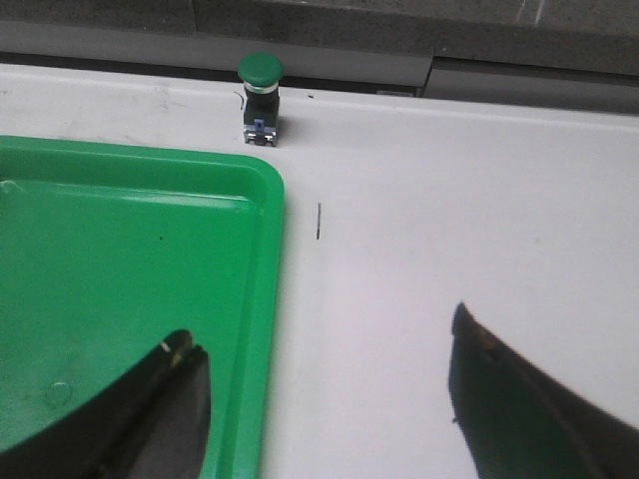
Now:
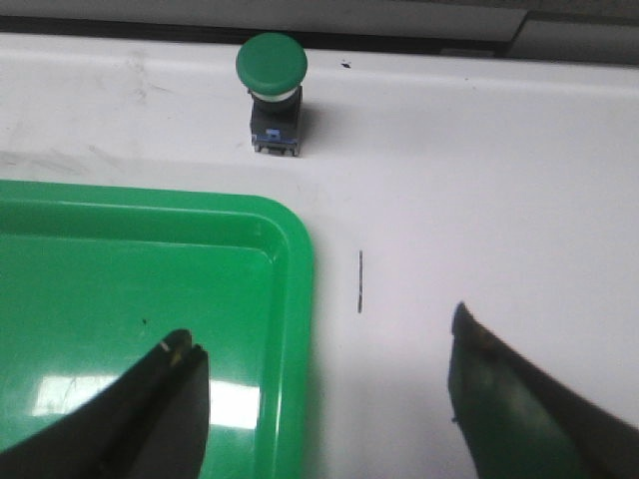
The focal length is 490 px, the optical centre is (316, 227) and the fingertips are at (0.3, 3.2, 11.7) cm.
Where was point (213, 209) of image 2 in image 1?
[213, 161]
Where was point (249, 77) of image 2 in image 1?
[244, 72]
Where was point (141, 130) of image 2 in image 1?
[163, 127]
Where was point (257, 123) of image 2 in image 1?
[248, 114]
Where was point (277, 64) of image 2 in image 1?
[263, 65]
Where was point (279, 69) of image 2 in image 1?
[264, 68]
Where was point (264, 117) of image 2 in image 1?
[253, 109]
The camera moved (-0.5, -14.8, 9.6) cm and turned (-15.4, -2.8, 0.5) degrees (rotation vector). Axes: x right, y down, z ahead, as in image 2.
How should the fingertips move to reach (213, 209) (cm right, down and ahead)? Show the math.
Match in image 1: (213, 161)
Lens distortion: small
Corrected for the turn = (213, 161) rotated by (15.4, 2.8, -0.5) degrees = (230, 21)
Disparity in y = 21 - 209 = -188 px
Pixels from centre = 21 - 227 = -206 px
Depth = (focal length × move down - pixels from centre × move ahead) / disparity = (490 × (-14.8) - (-206) × 9.6) / (-188) = (-7252 - (-1977.6)) / (-188) = -5274.4 / (-188) = 28.1 cm
Right of the camera = (x - centre x) × depth / focal length = (213 - 316) × 28.1 / 490 = -5.9 cm
Down from the camera = (y - centre y) × depth / focal length = (209 - 227) × 28.1 / 490 = -1.0 cm
From the fingertips = (right, down, depth) - fingertips = (-5.9, -1.0, 28.1) - (0.3, 3.2, 11.7) = (-6.2, -4.2, 16.4) cm
Between the fingers? no
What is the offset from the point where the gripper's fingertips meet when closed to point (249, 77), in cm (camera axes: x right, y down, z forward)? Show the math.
Match in image 1: (244, 72)
Lens distortion: small
Corrected for the turn = (244, 72) rotated by (15.4, 2.8, -0.5) degrees = (258, -88)
Disparity in y = -88 - 77 = -165 px
Pixels from centre = -88 - 227 = -315 px
Depth = (focal length × move down - pixels from centre × move ahead) / disparity = (490 × (-14.8) - (-315) × 9.6) / (-165) = (-7252 - (-3024)) / (-165) = -4228 / (-165) = 25.6 cm
Right of the camera = (x - centre x) × depth / focal length = (249 - 316) × 25.6 / 490 = -3.5 cm
Down from the camera = (y - centre y) × depth / focal length = (77 - 227) × 25.6 / 490 = -7.8 cm
From the fingertips = (right, down, depth) - fingertips = (-3.5, -7.8, 25.6) - (0.3, 3.2, 11.7) = (-3.8, -11.0, 13.9) cm
Between the fingers? no
